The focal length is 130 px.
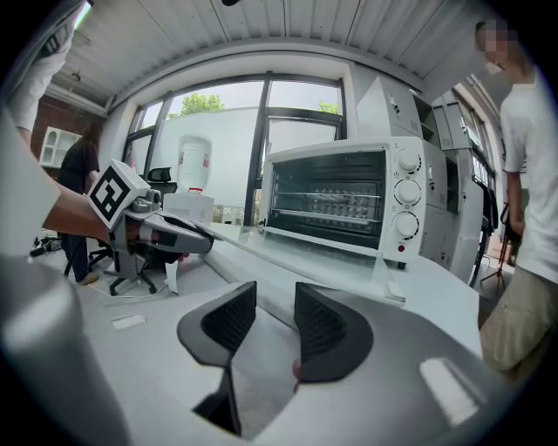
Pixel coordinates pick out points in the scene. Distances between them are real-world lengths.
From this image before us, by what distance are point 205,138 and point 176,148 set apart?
1.01 meters

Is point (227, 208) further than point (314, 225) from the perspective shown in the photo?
Yes

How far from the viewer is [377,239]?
0.778ft

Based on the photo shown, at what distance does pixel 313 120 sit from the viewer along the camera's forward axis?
1232 millimetres

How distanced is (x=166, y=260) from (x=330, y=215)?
34.9 centimetres

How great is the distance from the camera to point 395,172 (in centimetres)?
19.6

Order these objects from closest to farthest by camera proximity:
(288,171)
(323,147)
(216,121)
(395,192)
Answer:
(395,192), (323,147), (288,171), (216,121)

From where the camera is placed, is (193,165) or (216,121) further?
(216,121)

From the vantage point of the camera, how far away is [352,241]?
275mm

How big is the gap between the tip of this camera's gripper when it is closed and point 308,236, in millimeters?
230

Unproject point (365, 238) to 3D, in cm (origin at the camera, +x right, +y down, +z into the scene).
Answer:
(19.5, 4.1, 25.8)

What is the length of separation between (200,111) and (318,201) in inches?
80.96

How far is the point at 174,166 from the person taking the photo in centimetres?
141.4

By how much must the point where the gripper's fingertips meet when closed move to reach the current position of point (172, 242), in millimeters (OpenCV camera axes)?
(-131, -23, 39)

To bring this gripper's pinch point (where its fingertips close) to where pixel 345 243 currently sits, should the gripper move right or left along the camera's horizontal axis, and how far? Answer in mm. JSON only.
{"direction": "right", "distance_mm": 165}

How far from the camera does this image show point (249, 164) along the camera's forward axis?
4.098 feet

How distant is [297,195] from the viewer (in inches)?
15.45

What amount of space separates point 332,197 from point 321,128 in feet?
4.67

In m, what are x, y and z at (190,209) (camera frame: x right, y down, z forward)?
(-0.578, -0.067, 0.791)

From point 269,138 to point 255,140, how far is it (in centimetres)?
24.9

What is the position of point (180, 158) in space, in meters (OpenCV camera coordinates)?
(-0.711, -0.456, 0.799)

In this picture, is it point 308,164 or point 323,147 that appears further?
point 308,164

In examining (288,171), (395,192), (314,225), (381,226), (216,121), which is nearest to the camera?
(395,192)

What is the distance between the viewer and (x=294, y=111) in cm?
120.6

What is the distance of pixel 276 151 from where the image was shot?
4.632 feet

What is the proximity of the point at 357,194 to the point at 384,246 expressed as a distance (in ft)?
0.43
